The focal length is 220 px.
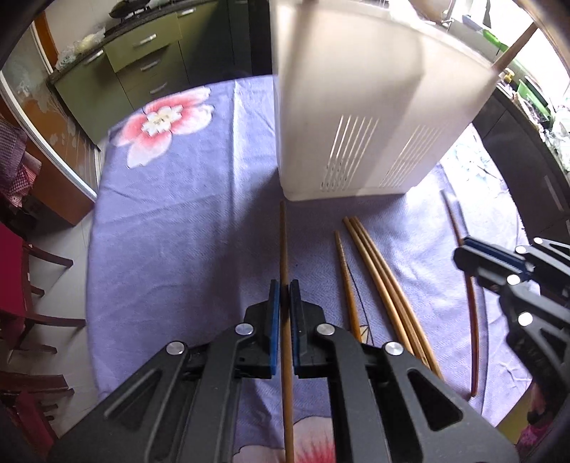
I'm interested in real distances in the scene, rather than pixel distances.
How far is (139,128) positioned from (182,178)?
145 mm

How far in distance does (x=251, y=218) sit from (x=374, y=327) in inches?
5.33

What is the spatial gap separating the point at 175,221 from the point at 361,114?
17.1 centimetres

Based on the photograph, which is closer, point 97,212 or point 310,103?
point 310,103

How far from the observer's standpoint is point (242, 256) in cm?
17.2

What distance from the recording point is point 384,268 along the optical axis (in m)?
0.167

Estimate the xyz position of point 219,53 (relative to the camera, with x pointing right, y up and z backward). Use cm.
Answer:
(-48.1, 136.9, -119.9)

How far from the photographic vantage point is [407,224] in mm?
185

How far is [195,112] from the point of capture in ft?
0.796

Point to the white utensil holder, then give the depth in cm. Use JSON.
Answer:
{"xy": [349, 106], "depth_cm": 9.4}

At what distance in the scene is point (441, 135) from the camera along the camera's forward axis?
0.369 feet

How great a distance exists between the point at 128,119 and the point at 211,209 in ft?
0.829

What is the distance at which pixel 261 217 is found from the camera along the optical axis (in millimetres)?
185

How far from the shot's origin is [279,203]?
7.47 inches

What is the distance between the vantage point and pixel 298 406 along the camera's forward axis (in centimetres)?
12.8

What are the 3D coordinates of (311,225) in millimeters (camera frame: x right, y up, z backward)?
(24, 6, -183)

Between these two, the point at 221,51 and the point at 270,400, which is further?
the point at 221,51

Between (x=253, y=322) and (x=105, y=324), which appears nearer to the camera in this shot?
(x=253, y=322)

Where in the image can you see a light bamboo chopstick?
(284,242)
